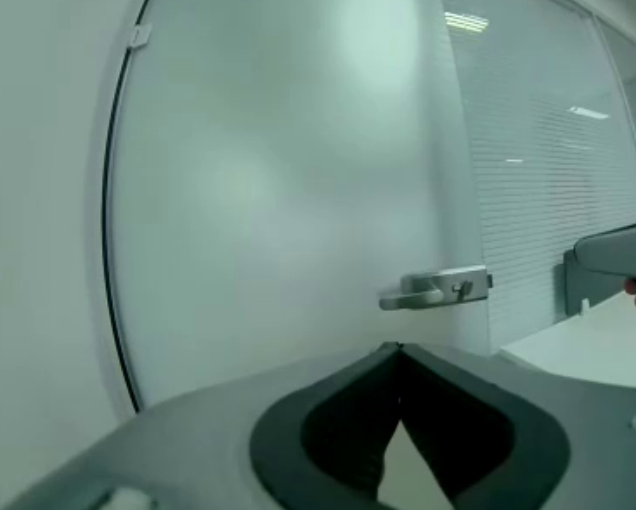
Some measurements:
> How far do you reckon point [409, 136] is from point [326, 9] (inches)?
18.2 inches
> In the actual world, point [220, 306] is how far from point [194, 339] (inches)?
4.1 inches
> What's the 3D distance point [413, 191] to point [536, 340] (inches)?
22.7 inches
> How far does the camera sit from point [536, 340] (inches)?
22.8 inches
> What's the z-distance of point [220, 306] from the camera (inches)?
24.4 inches
> Need depth of point [326, 9] from the camera. [inches]
22.7 inches
> Give the depth of point [409, 136] relative to the camera. [inches]
24.0 inches
